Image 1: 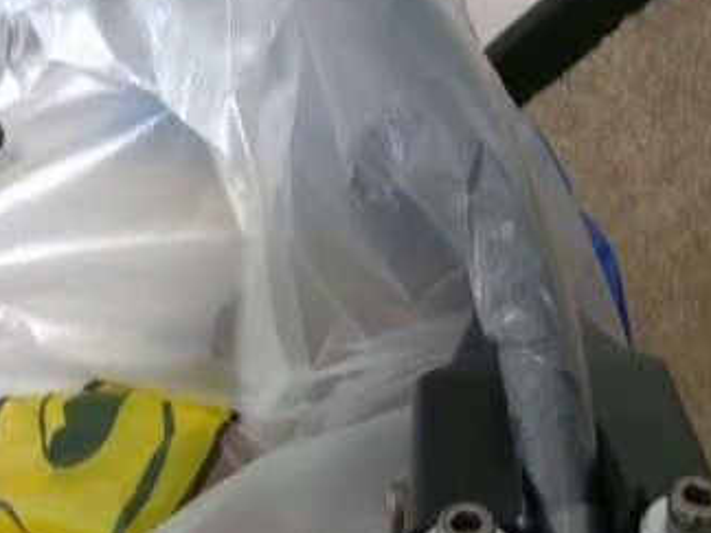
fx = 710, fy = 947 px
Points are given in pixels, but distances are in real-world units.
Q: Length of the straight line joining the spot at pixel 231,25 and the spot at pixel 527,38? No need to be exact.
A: 38 cm
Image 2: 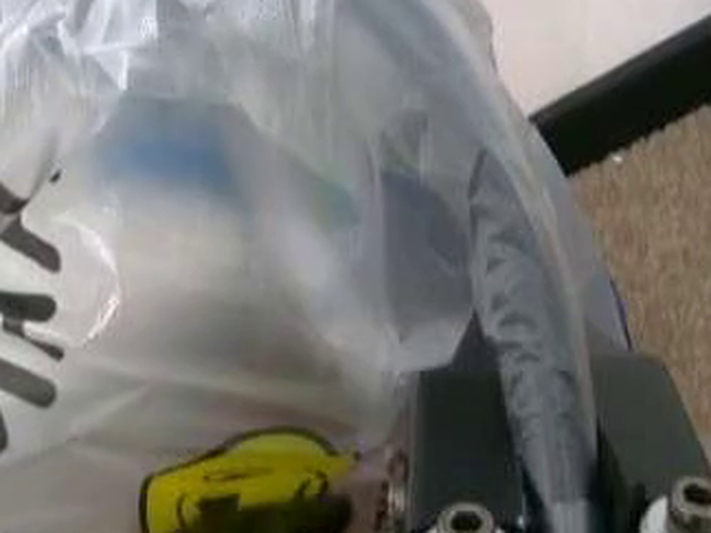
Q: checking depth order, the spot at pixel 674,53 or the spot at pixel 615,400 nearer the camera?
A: the spot at pixel 615,400
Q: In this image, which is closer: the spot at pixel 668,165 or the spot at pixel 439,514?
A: the spot at pixel 439,514
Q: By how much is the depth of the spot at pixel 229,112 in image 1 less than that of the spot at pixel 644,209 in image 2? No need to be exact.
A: 31 cm
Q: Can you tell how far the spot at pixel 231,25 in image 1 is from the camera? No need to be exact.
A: 14 cm
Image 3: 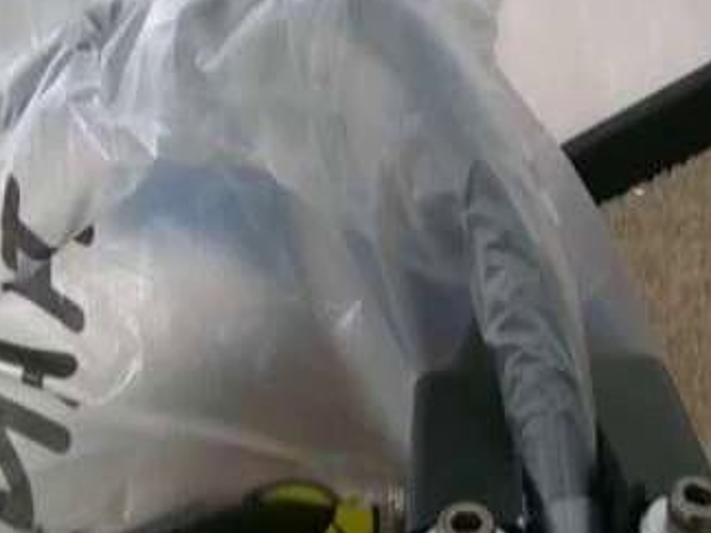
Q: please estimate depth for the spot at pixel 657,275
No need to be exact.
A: 44 cm
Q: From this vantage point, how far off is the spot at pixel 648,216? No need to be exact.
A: 46 cm
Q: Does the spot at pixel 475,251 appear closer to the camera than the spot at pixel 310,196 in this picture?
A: yes
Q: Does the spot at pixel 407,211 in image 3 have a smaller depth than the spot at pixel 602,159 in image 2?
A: yes
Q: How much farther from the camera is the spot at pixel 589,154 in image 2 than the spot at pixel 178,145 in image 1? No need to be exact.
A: 31 cm
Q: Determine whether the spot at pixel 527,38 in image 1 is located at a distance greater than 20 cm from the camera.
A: yes
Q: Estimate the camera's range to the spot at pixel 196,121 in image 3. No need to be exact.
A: 15 cm
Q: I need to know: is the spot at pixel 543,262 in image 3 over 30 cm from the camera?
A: no
